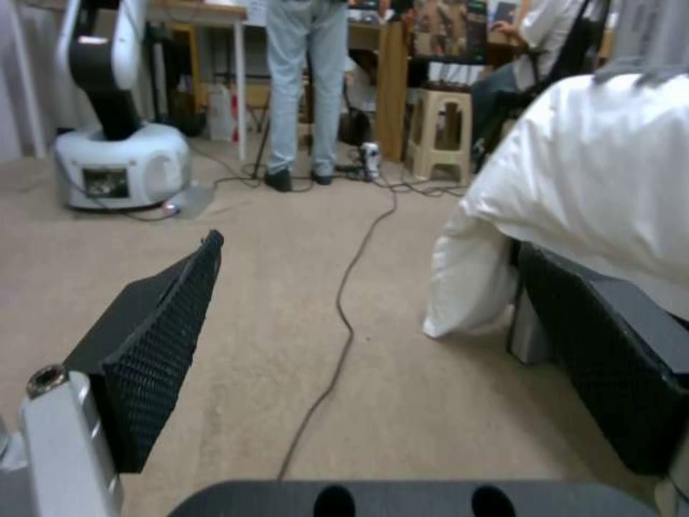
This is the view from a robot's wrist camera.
Give the depth of the point at (233, 300) relative to the camera.
A: 1.05 m B: 0.49 m
Answer: A
the depth at the point at (61, 113)?
A: 1.20 m B: 2.40 m
Answer: B
Measure how far the point at (73, 24) and the point at (598, 149) are from each other.
A: 3.41 m B: 1.74 m
Answer: B
